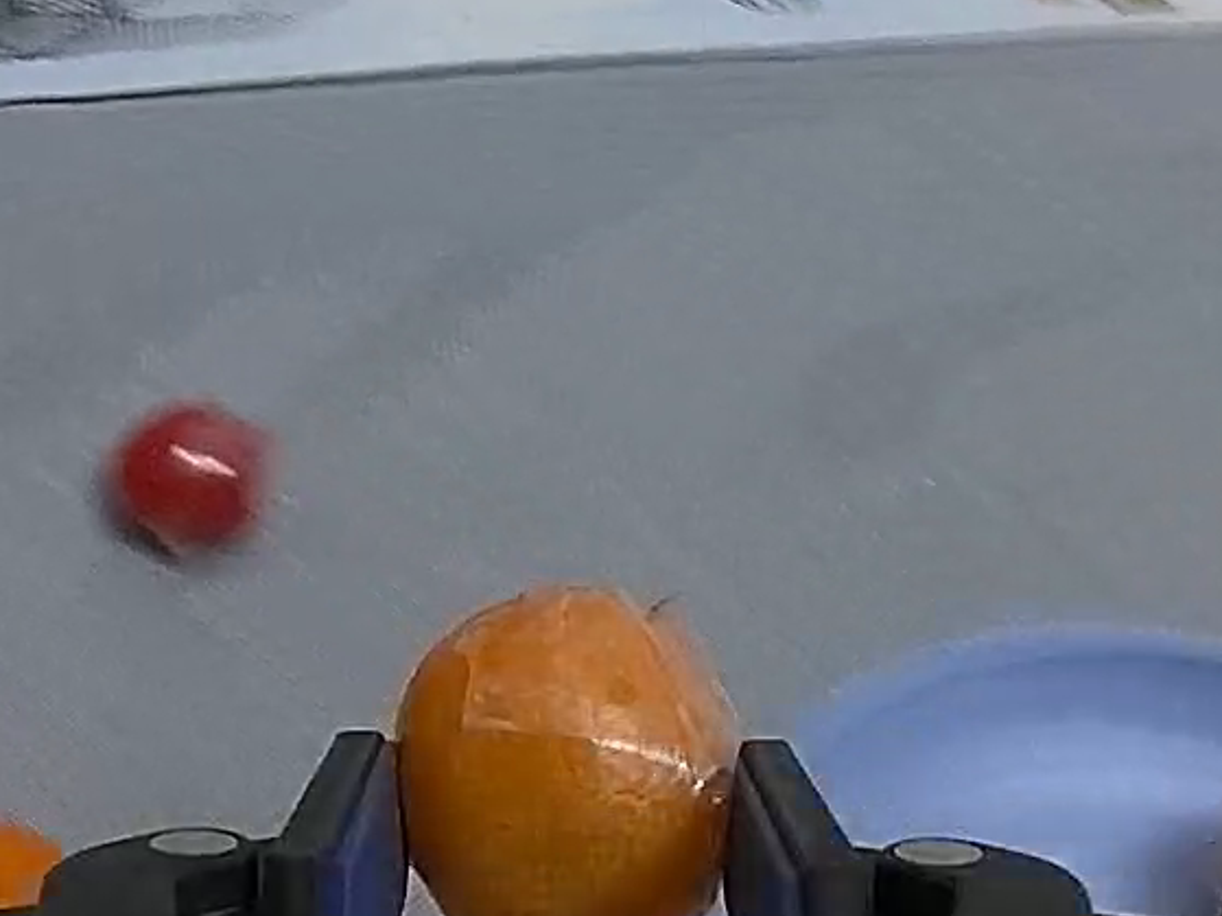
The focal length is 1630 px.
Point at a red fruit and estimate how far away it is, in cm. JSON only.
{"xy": [189, 473], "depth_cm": 32.8}
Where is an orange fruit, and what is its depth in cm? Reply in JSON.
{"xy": [567, 731], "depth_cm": 14.6}
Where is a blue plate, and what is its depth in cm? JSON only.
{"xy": [1100, 750], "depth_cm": 30.7}
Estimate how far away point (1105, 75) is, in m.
0.540
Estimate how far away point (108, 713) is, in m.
0.301
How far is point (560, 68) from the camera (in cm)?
51.0
